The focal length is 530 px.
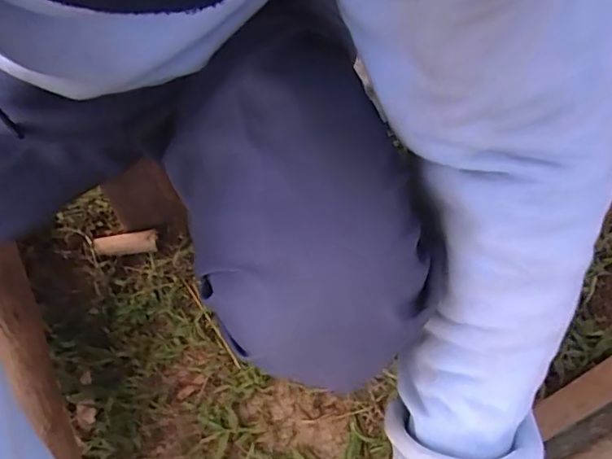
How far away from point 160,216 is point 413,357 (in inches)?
18.24

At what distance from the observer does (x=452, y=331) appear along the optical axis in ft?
0.997

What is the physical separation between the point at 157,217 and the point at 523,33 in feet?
1.845

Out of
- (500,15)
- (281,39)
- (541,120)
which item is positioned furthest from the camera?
(281,39)

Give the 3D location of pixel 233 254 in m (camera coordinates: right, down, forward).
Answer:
(-0.038, 0.013, 0.279)

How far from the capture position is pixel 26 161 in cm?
48.2

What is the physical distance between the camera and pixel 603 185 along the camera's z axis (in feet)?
0.897

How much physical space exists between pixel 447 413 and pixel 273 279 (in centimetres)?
13.7

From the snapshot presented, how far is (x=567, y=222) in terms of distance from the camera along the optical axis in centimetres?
27.1

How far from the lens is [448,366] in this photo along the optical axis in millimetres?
306

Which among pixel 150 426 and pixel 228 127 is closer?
pixel 228 127

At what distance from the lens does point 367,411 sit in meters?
0.603

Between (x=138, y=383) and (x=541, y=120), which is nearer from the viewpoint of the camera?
(x=541, y=120)

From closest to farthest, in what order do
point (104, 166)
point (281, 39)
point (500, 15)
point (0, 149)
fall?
point (500, 15)
point (281, 39)
point (0, 149)
point (104, 166)

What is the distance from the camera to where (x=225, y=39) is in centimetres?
37.1

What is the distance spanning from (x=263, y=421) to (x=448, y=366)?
1.150 ft

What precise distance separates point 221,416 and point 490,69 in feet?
1.604

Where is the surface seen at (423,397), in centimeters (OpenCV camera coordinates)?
(7.1, 10.1, 32.0)

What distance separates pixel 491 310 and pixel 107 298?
0.516 metres

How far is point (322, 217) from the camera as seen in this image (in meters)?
0.265

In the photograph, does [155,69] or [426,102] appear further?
[155,69]

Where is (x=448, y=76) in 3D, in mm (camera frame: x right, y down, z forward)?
(69, -75, 260)

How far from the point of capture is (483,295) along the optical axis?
293mm
